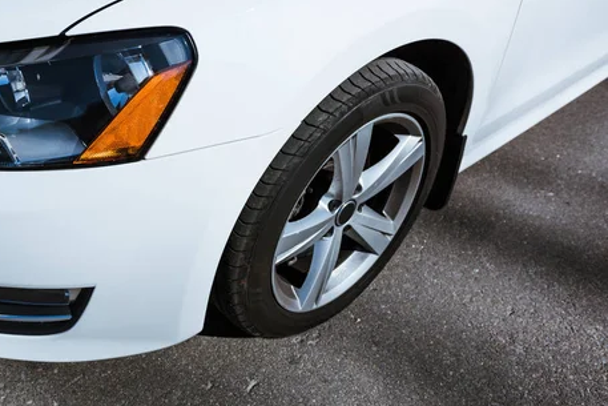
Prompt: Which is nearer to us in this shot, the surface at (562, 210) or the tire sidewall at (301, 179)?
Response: tire sidewall at (301, 179)

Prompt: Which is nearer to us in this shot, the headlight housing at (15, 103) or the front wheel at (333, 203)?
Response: headlight housing

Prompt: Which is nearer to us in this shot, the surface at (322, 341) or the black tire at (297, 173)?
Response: black tire at (297, 173)

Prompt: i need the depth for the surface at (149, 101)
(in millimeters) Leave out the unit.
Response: 1999

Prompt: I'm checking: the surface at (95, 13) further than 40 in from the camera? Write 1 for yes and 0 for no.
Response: 1

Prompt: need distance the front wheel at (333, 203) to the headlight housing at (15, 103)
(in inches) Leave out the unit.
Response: 29.1

